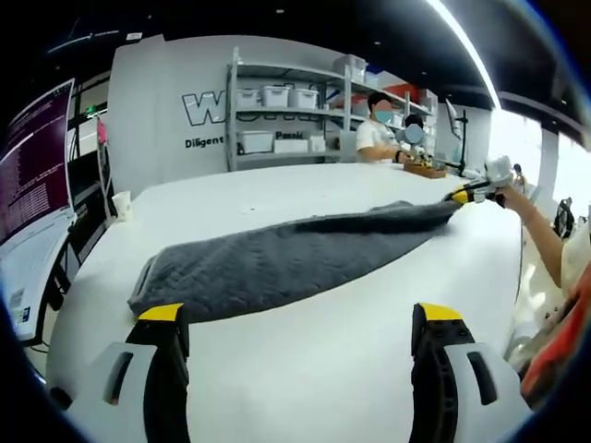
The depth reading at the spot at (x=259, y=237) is 0.35 metres.
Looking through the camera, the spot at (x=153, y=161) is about 1.92 metres away.
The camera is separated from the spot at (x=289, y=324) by 0.21 metres.
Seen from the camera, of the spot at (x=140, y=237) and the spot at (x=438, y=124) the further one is the spot at (x=438, y=124).
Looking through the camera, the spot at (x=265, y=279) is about 0.26 metres away.
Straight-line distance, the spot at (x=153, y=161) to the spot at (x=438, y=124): 6.43 metres.
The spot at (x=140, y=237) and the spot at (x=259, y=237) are 0.32 metres apart.
